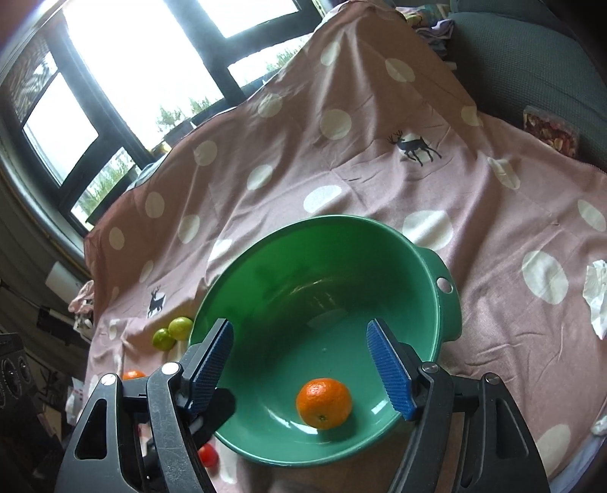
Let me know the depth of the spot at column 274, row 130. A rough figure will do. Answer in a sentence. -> Relative to the camera, the spot at column 274, row 130 sits at a depth of 47 cm.
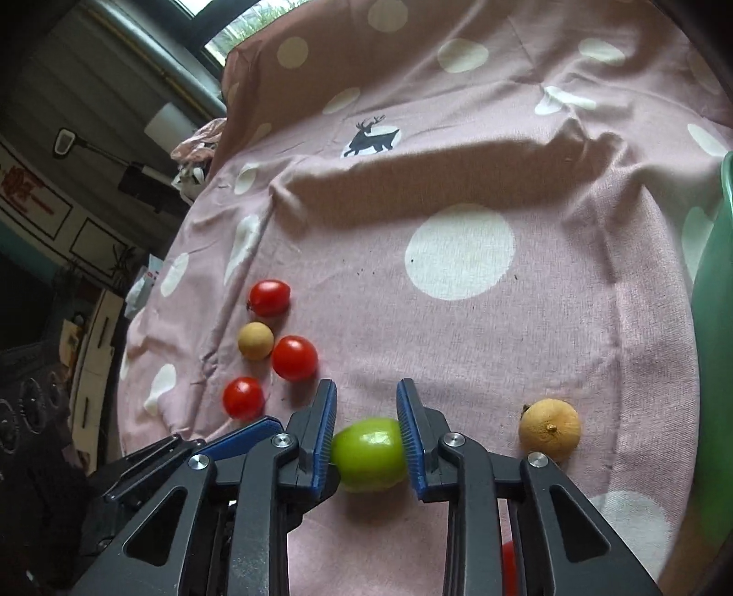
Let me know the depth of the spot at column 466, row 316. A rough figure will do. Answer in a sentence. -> Relative to the camera, the spot at column 466, row 316 sits at a depth of 14 cm.
